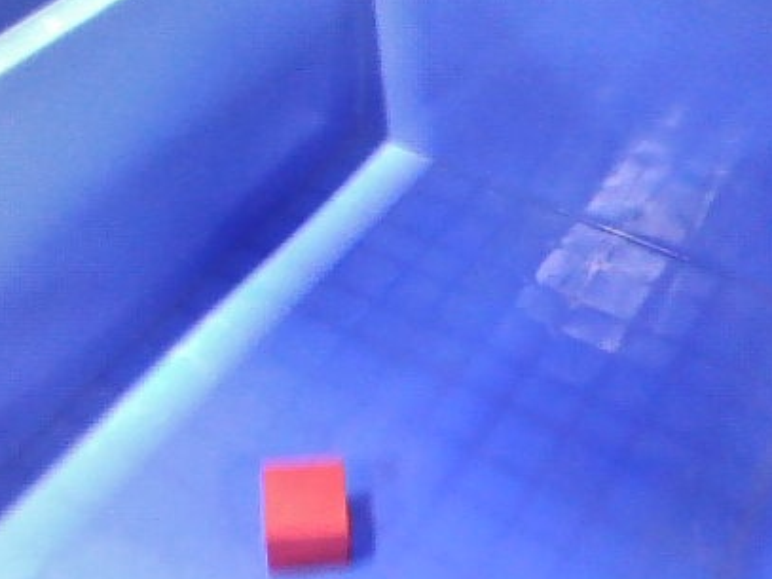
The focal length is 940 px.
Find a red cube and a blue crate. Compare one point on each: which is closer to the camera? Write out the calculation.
Red cube: at (304, 513), depth ≈ 39.7 cm
Blue crate: at (596, 483), depth ≈ 44.7 cm
Comparison: 39.7 < 44.7
Closer to the camera: red cube
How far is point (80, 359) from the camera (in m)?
0.459
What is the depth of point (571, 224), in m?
0.569
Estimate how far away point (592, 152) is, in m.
0.539
